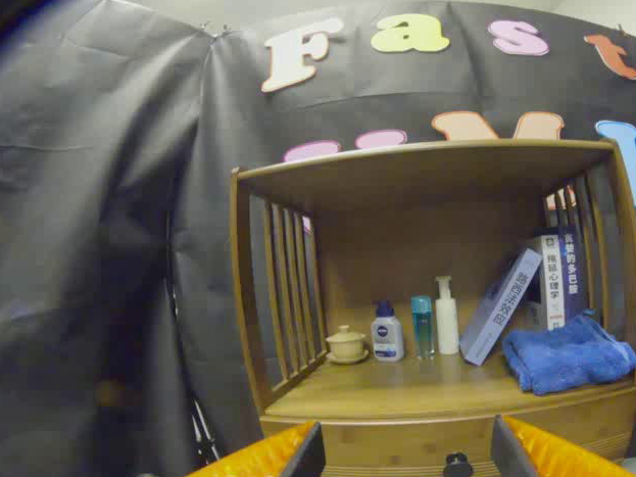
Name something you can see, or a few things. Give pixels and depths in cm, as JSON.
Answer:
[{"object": "drawer", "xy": [455, 448], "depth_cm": 31.6}]

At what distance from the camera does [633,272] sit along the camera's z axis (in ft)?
0.96

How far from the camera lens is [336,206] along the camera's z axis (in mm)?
712

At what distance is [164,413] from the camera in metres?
0.64

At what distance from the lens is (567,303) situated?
45.6cm

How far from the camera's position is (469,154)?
41.7 centimetres

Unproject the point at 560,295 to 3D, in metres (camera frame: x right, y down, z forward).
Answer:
(0.419, 0.101, 0.464)

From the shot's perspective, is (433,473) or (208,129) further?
(208,129)

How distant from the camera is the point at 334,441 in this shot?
1.211 feet

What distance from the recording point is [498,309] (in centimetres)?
50.1

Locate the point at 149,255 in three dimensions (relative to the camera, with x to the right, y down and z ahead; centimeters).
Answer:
(-41.2, 2.6, 73.8)

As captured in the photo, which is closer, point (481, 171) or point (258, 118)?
point (481, 171)

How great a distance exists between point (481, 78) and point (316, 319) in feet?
2.84

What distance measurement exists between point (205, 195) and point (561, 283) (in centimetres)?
83.2

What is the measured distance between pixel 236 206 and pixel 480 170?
37.2 centimetres

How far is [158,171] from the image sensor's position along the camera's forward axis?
0.78 meters

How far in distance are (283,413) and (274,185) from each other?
0.39 m

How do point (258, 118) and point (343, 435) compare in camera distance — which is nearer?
point (343, 435)
